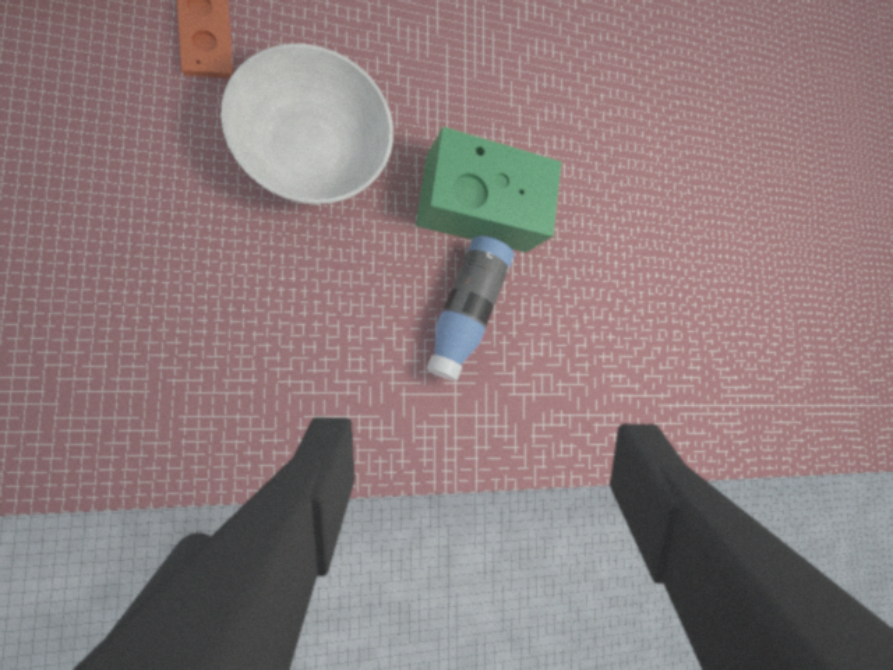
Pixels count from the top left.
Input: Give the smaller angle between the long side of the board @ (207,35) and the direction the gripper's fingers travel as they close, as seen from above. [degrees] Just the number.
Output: 83
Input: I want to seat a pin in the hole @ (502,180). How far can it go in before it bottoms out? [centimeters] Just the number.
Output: 0.5
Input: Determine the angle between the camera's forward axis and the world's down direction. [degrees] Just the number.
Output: 18
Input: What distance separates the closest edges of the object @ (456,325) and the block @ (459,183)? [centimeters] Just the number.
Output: 0.6
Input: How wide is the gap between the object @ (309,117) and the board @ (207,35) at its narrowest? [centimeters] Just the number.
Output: 3.2
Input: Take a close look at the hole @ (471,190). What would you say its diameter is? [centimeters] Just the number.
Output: 3.3
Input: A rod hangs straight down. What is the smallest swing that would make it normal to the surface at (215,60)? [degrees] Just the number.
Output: 0
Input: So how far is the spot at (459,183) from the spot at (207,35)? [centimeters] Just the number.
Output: 26.7
